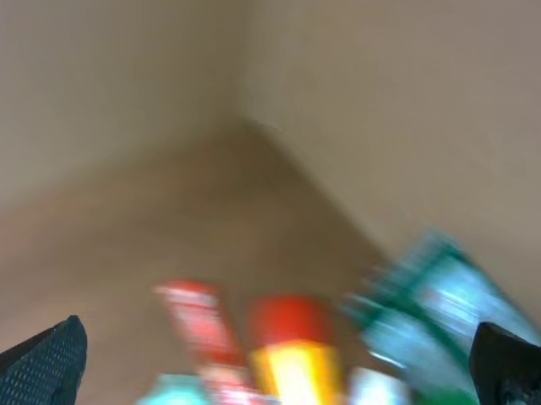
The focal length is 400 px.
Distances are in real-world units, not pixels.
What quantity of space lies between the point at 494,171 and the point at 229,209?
29.9cm

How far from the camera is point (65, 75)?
0.401 metres

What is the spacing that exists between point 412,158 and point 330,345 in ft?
0.717

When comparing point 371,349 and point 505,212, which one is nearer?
point 505,212

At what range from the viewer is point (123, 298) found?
1.369 feet

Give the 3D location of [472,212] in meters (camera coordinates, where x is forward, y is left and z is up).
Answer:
(0.400, -0.206, -0.011)

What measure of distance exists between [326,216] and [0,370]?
47.0cm

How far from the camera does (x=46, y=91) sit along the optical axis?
0.400m

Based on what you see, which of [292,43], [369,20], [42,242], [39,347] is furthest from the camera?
[292,43]

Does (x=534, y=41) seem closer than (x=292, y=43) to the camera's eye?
Yes

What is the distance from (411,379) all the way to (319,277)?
5.61 inches

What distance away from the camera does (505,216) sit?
37.6 centimetres

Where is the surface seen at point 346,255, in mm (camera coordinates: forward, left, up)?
(493, -94, -66)

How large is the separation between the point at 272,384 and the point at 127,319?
0.519ft

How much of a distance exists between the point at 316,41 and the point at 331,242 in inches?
9.58

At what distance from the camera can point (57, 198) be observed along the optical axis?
472mm

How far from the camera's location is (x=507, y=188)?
36.5 cm

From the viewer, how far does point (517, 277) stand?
390 millimetres

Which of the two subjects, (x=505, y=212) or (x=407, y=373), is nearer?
(x=505, y=212)

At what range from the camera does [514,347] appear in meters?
0.078

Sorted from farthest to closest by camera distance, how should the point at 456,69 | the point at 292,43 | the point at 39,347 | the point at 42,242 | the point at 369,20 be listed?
the point at 292,43 → the point at 42,242 → the point at 369,20 → the point at 456,69 → the point at 39,347

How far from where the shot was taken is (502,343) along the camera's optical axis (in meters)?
0.082

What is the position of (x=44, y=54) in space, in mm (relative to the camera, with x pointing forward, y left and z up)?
(372, 211, 139)
